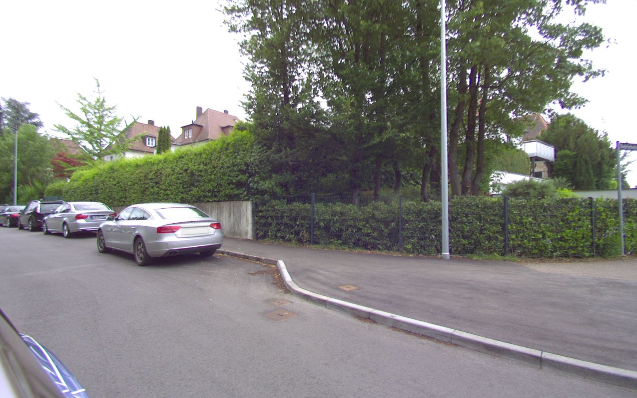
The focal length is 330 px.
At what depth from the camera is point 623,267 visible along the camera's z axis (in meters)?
7.10

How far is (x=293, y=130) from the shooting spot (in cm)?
1037

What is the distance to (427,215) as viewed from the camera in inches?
329

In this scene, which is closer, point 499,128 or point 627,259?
point 627,259

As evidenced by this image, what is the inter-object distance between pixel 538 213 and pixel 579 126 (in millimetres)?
32210

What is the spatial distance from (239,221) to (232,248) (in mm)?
1925

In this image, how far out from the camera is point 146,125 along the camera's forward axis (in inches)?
2032

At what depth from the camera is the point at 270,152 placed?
12.0 metres

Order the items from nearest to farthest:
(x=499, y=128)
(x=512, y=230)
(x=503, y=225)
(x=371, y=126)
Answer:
(x=512, y=230) < (x=503, y=225) < (x=371, y=126) < (x=499, y=128)

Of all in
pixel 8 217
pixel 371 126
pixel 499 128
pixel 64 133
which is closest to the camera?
pixel 371 126

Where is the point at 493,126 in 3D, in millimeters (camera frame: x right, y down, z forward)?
(7464, -2858, 13719)

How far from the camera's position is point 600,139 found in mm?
32472

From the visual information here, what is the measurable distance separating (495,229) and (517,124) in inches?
280

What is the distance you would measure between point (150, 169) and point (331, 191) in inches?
367

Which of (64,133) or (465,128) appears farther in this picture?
(64,133)

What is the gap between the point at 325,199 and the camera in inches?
488

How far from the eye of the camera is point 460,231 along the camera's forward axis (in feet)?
26.9

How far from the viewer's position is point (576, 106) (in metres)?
10.3

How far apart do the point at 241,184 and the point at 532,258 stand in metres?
9.08

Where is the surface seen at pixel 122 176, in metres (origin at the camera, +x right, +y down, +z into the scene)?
(-10.46, -1.13, 18.10)

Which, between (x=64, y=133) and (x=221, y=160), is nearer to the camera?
(x=221, y=160)

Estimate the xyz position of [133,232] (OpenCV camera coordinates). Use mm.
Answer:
(-4053, 761, 7465)

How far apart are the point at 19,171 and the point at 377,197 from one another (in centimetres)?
3950
